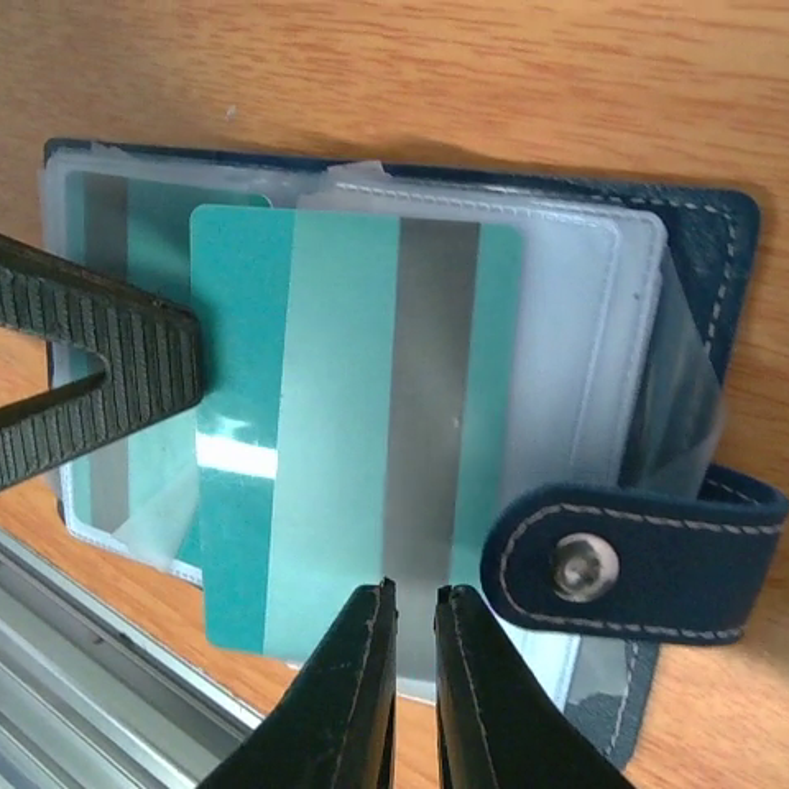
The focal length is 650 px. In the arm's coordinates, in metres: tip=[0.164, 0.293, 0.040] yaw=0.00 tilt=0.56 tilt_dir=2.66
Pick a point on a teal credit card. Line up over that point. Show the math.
Teal credit card: at (352, 415)
Spot straight below the gripper: (468, 567)
Offset right in the image ≈ -0.020 m
Offset up in the image ≈ 0.026 m
Image right, in the arm's axes = (cos(yaw), sin(yaw)) = (cos(0.00), sin(0.00)) = (1.000, 0.000)
Image up, in the arm's axes = (-sin(yaw), cos(yaw)) = (0.000, 1.000)
Move = offset right * image right + offset up * image up = -0.020 * (1.000, 0.000) + 0.026 * (0.000, 1.000) = (-0.020, 0.026) m
New position = tip + move = (0.164, 0.293) + (-0.020, 0.026) = (0.144, 0.319) m
Distance to move = sqrt((-0.020)^2 + 0.026^2) = 0.033 m
Lined up before the move (within 0.02 m)? 0.033 >= 0.02, so no
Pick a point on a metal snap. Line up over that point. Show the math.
Metal snap: at (585, 559)
Spot straight below the gripper: (468, 567)
Offset right in the image ≈ 0.023 m
Offset up in the image ≈ 0.013 m
Image right, in the arm's axes = (cos(yaw), sin(yaw)) = (cos(0.00), sin(0.00)) = (1.000, 0.000)
Image up, in the arm's axes = (-sin(yaw), cos(yaw)) = (0.000, 1.000)
Move = offset right * image right + offset up * image up = 0.023 * (1.000, 0.000) + 0.013 * (0.000, 1.000) = (0.023, 0.013) m
New position = tip + move = (0.164, 0.293) + (0.023, 0.013) = (0.187, 0.306) m
Distance to move = sqrt(0.023^2 + 0.013^2) = 0.026 m
Lined up before the move (within 0.02 m)? 0.026 >= 0.02, so no
